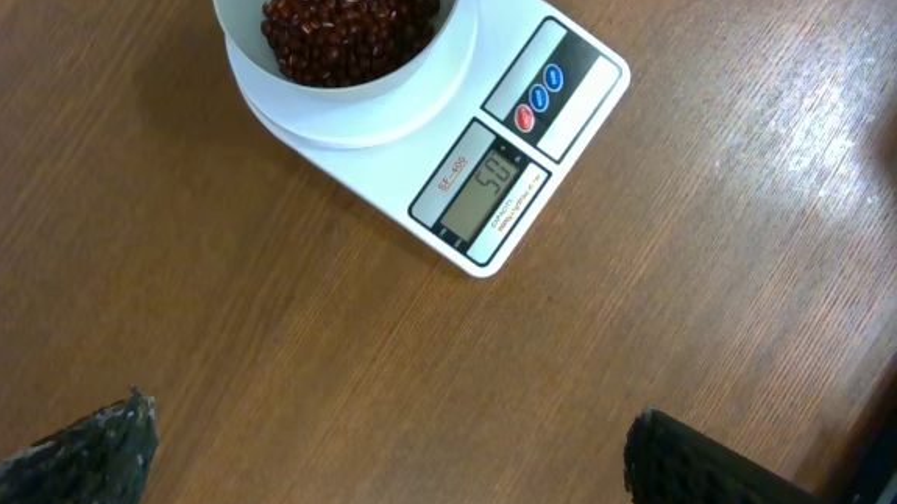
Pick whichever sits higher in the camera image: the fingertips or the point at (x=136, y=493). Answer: the fingertips
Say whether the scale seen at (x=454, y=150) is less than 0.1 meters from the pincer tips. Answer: no
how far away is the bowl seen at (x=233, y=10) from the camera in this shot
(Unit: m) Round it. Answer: 0.25 meters
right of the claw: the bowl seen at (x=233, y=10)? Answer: no
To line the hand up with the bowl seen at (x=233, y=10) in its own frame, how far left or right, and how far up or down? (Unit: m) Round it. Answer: left: 0.08 meters; up: 0.07 meters
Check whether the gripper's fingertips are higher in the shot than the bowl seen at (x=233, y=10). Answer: no
